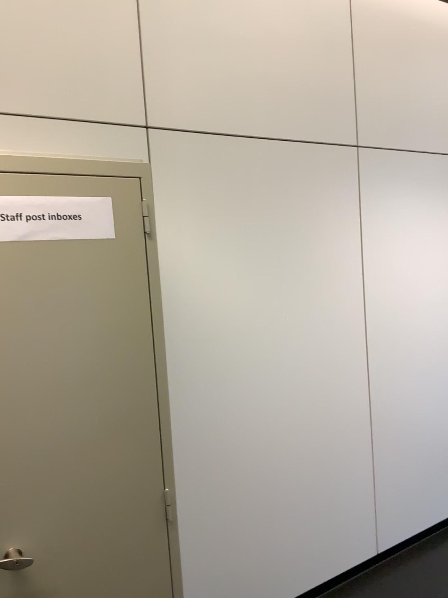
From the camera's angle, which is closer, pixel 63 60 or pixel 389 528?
pixel 63 60

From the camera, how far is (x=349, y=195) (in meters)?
2.51

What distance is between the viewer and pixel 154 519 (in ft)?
4.67

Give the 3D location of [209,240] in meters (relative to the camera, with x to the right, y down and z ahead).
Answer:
(-0.06, -0.24, 2.08)

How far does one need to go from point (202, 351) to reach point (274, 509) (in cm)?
82

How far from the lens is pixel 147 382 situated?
1394mm

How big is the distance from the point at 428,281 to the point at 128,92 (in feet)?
6.14

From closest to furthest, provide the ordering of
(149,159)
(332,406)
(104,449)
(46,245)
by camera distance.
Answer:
1. (46,245)
2. (104,449)
3. (149,159)
4. (332,406)

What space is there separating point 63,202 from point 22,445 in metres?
0.59

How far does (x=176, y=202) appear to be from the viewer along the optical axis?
6.52 feet

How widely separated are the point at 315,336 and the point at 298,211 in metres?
0.59

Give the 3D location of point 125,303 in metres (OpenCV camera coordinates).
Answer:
(-0.26, 0.01, 1.35)

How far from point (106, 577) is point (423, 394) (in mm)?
2060

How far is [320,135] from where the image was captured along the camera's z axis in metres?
2.39

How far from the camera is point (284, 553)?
7.63 ft

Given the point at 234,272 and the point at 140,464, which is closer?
the point at 140,464

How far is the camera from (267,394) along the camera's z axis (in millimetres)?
2257

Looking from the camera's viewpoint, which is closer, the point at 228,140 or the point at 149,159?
the point at 149,159

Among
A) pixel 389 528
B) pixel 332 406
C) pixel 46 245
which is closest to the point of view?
pixel 46 245

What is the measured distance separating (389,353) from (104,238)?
189cm

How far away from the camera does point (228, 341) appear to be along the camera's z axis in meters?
2.14

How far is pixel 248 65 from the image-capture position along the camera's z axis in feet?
7.06

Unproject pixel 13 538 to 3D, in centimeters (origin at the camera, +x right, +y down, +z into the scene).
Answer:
(-50, 57, 121)
